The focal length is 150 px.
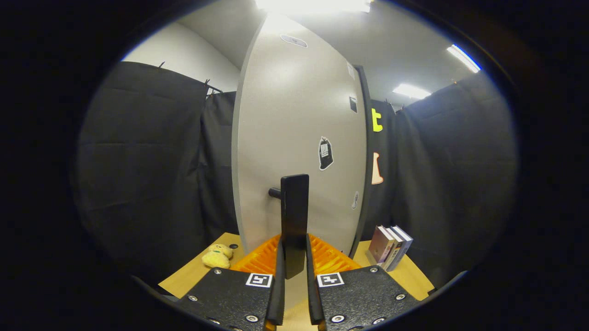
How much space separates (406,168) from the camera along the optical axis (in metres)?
1.014

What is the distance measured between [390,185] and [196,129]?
5.415ft

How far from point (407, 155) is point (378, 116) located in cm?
49.4

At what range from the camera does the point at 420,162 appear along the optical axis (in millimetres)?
855

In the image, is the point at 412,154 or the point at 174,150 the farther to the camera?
the point at 412,154

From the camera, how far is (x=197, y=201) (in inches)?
35.46

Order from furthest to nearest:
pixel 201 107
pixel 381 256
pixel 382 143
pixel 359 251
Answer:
pixel 382 143, pixel 201 107, pixel 359 251, pixel 381 256

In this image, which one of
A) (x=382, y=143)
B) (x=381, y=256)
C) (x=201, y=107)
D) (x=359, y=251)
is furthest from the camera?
(x=382, y=143)

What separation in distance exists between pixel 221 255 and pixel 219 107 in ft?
3.568

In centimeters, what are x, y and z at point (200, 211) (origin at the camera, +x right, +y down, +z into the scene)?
(-72.5, 34.4, 92.1)

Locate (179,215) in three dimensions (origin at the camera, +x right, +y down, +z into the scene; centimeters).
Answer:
(-80.8, 34.7, 75.0)

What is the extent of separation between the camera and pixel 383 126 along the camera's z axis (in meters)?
1.189

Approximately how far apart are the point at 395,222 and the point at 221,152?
150.0 centimetres

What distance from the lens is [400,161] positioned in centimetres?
110.1

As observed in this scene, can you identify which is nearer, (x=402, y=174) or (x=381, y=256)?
(x=381, y=256)

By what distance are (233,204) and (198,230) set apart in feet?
1.293

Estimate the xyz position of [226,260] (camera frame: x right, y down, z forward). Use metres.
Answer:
(-0.320, 0.455, 0.502)

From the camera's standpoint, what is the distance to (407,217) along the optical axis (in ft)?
2.904

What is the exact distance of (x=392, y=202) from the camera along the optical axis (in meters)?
1.144

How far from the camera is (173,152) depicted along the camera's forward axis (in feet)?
2.372

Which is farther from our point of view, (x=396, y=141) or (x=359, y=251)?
(x=396, y=141)

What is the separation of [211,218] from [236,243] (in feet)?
1.255

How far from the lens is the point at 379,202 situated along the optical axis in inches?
44.77
